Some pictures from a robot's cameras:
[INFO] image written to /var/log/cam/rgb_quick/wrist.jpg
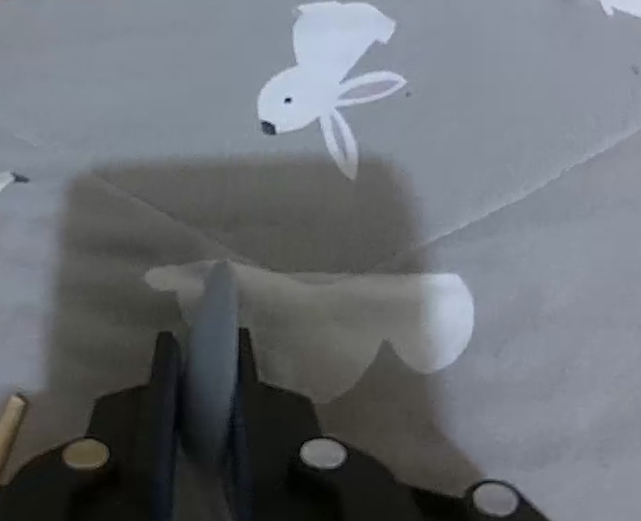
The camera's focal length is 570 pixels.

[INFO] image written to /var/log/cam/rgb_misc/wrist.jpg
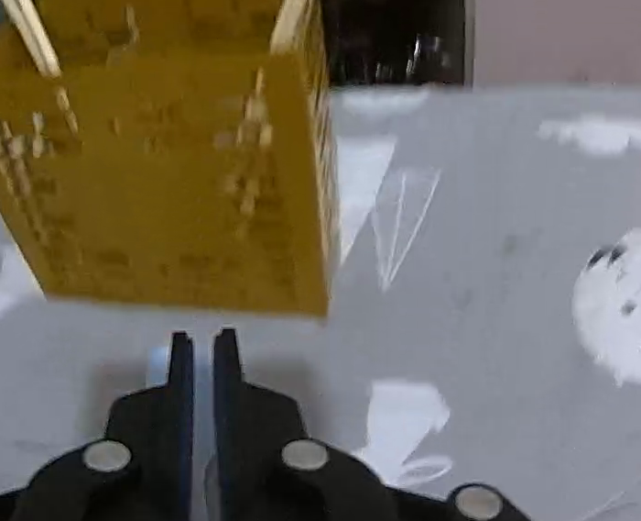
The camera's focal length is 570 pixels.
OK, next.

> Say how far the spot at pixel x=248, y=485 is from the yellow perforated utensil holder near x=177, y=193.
~15.4 cm
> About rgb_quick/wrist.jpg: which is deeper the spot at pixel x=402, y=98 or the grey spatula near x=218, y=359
the spot at pixel x=402, y=98
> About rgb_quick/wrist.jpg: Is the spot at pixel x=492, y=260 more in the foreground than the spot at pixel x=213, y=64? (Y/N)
Y
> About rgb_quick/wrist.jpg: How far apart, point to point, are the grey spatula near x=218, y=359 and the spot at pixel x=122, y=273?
~5.0 cm
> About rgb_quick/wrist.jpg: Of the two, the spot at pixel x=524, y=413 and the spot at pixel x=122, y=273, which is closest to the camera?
the spot at pixel x=524, y=413
